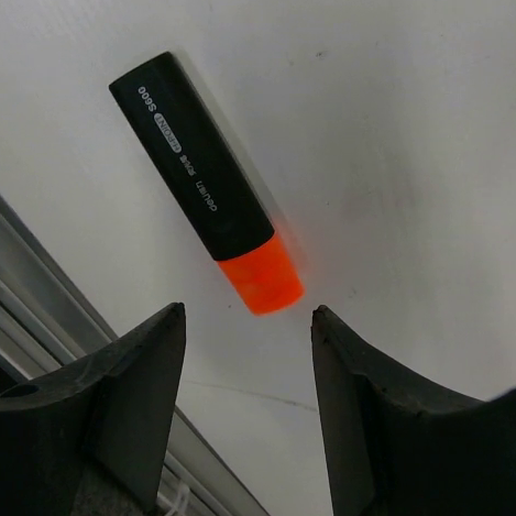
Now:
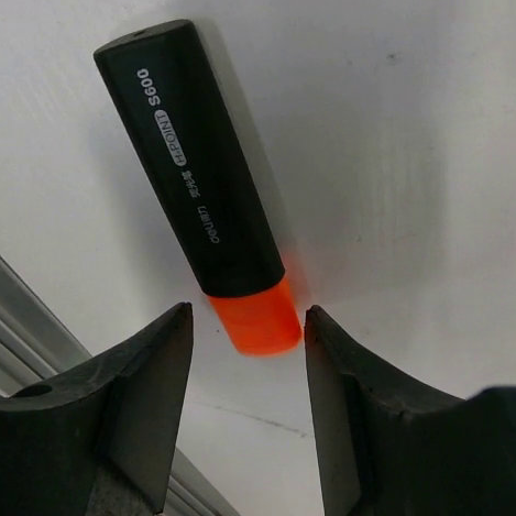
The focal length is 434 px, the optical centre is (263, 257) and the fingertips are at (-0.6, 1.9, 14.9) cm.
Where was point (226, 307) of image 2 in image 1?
[232, 268]
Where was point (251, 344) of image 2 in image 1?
[261, 301]
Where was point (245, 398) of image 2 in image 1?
[261, 376]
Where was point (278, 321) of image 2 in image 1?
[278, 276]
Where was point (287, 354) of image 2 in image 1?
[294, 308]
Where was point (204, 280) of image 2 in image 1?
[211, 246]
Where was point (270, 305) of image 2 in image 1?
[268, 260]
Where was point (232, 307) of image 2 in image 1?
[237, 266]
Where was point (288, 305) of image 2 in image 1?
[283, 261]
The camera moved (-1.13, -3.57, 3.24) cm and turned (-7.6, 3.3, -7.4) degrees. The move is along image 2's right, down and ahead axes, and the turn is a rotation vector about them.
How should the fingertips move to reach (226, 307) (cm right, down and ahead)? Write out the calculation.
Match in image 1: (232, 268)
Lens distortion: small
With the camera's turn undone = (232, 268) rotated by (7.6, -3.3, 7.4) degrees = (209, 205)
Parallax in y = 205 - 307 = -102 px
Pixels from centre = 205 - 257 = -52 px
Depth = (focal length · move down - pixels from centre · move ahead) / parallax = (434 · (-3.57) - (-52) · 3.24) / (-102) = (-1549.38 - (-168.48)) / (-102) = -1380.9 / (-102) = 13.5 cm
Right of the camera = (x - centre x) · depth / focal length = (226 - 263) · 13.5 / 434 = -1.2 cm
Down from the camera = (y - centre y) · depth / focal length = (307 - 257) · 13.5 / 434 = 1.6 cm
From the fingertips = (right, down, depth) - fingertips = (-1.2, 1.6, 13.5) - (-0.6, 1.9, 14.9) = (-0.6, -0.3, -1.4) cm
Between the fingers? maybe
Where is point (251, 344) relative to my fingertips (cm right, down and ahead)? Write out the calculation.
Match in image 1: (261, 301)
Lens distortion: small
With the camera's turn undone = (261, 301) rotated by (7.6, -3.3, 7.4) degrees = (234, 241)
Parallax in y = 241 - 344 = -103 px
Pixels from centre = 241 - 257 = -16 px
Depth = (focal length · move down - pixels from centre · move ahead) / parallax = (434 · (-3.57) - (-16) · 3.24) / (-103) = (-1549.38 - (-51.84)) / (-103) = -1497.54 / (-103) = 14.5 cm
Right of the camera = (x - centre x) · depth / focal length = (251 - 263) · 14.5 / 434 = -0.4 cm
Down from the camera = (y - centre y) · depth / focal length = (344 - 257) · 14.5 / 434 = 2.9 cm
From the fingertips = (right, down, depth) - fingertips = (-0.4, 2.9, 14.5) - (-0.6, 1.9, 14.9) = (0.2, 1.0, -0.4) cm
Between the fingers? yes
